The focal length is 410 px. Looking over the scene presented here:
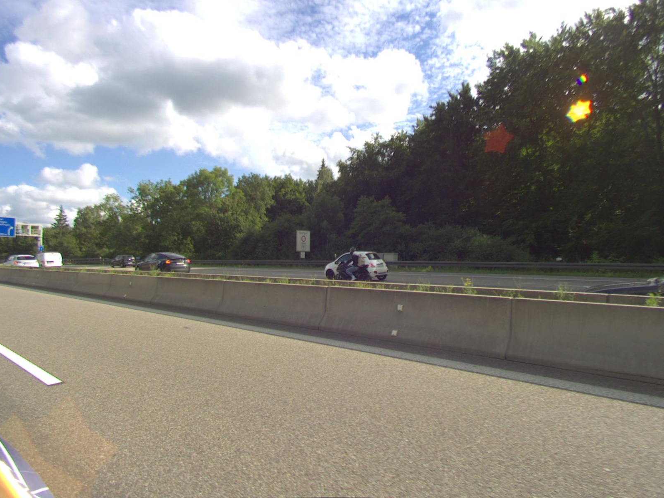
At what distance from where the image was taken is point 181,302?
37.3 feet

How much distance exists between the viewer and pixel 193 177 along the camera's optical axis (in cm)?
6042

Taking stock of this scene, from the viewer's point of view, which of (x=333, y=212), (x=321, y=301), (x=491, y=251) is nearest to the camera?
(x=321, y=301)

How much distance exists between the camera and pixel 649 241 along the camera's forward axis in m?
31.8

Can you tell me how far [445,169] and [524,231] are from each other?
37.9 ft

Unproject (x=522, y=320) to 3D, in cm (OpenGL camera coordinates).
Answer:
(259, -95, -562)

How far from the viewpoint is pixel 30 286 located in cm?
2081

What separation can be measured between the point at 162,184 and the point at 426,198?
4932 cm

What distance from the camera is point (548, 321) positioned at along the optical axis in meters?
5.39

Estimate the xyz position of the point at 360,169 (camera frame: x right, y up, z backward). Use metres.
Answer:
(3.62, 9.85, -53.11)

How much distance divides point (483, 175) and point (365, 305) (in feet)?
119

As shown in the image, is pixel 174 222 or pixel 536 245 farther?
pixel 174 222

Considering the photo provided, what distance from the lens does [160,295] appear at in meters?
12.4

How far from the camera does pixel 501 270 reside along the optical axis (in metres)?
27.1

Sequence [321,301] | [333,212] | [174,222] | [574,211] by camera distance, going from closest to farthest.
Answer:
1. [321,301]
2. [574,211]
3. [333,212]
4. [174,222]

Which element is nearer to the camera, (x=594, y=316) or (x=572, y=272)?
(x=594, y=316)

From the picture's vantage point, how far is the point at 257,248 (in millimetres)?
50788

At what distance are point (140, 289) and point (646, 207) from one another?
37711mm

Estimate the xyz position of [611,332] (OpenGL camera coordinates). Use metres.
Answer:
(3.37, -0.97, -4.96)

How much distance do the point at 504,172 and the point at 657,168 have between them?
36.2 feet

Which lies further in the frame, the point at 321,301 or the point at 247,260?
the point at 247,260

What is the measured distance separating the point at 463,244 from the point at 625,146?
12.6 metres

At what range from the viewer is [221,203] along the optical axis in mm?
58040
